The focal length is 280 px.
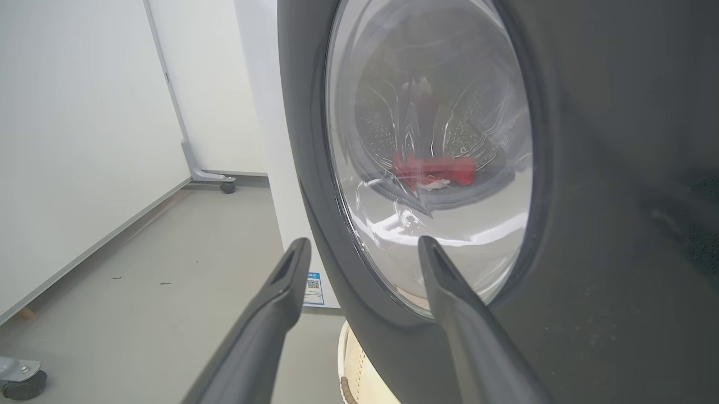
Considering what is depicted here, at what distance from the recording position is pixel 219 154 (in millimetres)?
1069

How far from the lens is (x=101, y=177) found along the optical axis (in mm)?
784

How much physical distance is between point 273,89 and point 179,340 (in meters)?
0.544

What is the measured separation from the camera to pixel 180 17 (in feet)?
2.711

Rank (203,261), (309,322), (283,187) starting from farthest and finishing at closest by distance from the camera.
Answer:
(203,261) > (309,322) > (283,187)

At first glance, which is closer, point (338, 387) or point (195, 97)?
point (338, 387)

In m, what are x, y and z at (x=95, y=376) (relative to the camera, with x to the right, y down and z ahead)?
(-0.496, 0.338, 0.492)

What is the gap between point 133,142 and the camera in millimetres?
864

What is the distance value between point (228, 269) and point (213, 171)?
530 millimetres

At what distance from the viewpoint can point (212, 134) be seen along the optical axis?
102.6 cm

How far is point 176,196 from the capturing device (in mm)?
1084

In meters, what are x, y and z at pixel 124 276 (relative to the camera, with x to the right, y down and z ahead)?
(-0.625, 0.212, 0.723)

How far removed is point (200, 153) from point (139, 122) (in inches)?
9.33

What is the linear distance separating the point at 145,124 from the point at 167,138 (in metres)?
0.100

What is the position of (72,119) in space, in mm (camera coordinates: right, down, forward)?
(-748, -207, 687)

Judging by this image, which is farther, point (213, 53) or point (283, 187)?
point (213, 53)

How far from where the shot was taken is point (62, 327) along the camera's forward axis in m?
0.587

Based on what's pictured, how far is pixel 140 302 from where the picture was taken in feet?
2.131

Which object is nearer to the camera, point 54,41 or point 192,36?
point 54,41

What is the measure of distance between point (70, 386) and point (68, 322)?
0.194 metres

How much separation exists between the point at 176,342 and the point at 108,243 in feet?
1.733

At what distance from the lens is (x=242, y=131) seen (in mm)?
1001

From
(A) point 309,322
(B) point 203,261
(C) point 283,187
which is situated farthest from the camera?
(B) point 203,261
